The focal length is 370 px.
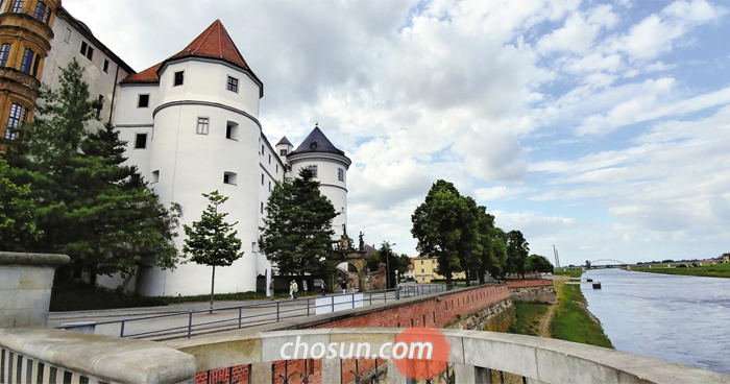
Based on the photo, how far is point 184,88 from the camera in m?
26.4

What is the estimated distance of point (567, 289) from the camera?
234ft

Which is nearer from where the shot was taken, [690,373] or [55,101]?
[690,373]

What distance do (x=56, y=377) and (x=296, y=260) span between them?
25970 millimetres

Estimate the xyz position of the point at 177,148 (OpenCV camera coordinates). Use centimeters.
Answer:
(-1290, -298, 2566)

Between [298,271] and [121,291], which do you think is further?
[298,271]

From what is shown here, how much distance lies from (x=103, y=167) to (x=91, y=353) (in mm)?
21670

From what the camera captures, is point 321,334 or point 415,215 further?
point 415,215

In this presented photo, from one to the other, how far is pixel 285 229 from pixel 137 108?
50.6 ft

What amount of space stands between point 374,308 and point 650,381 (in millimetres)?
11886

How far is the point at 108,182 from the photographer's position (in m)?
20.7

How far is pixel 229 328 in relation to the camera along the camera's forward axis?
10508mm

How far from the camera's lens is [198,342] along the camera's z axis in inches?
125

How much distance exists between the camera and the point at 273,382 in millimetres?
4938

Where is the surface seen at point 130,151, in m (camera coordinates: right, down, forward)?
(-17.92, -3.07, 28.48)

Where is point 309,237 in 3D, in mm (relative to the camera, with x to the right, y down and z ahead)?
(-4352, 3538, 29031)

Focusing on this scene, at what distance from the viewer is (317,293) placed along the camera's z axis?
28094 millimetres

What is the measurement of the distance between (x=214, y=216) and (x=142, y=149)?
15.4 meters

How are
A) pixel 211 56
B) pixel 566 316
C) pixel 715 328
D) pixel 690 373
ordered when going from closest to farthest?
pixel 690 373, pixel 211 56, pixel 715 328, pixel 566 316

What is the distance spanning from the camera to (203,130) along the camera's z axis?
85.9 feet

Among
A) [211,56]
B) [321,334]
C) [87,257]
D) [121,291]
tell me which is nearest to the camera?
[321,334]

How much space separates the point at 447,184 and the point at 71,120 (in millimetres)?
29745

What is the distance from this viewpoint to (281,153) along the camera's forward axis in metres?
53.3
